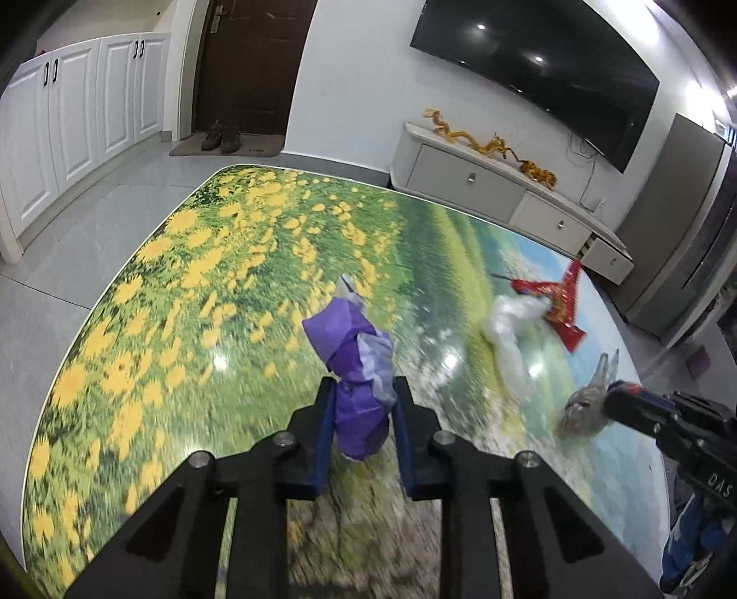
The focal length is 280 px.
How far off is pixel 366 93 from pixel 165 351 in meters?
1.471

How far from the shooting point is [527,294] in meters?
0.253

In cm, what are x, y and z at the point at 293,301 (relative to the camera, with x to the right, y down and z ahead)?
(-4.7, -0.6, 18.5)

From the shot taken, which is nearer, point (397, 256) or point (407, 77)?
point (397, 256)

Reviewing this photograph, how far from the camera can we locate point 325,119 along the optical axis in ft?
3.995

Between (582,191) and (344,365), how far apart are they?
2.074 m

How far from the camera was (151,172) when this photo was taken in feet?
3.762

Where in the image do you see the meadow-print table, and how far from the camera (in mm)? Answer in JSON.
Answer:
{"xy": [152, 295], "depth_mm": 156}

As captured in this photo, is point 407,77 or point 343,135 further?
point 343,135

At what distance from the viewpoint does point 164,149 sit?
1385 mm

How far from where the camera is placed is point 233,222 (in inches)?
8.93

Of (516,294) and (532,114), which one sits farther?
(532,114)

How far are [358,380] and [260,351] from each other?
0.075 m

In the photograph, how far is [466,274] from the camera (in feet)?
0.848

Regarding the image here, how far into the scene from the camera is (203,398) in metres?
0.126

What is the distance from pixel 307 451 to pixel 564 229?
5.730ft

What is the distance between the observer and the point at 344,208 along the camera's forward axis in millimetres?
284

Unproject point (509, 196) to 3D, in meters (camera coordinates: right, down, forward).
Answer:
(0.712, -0.562, 1.185)

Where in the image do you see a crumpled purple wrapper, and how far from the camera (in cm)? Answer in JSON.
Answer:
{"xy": [357, 369], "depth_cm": 10.8}
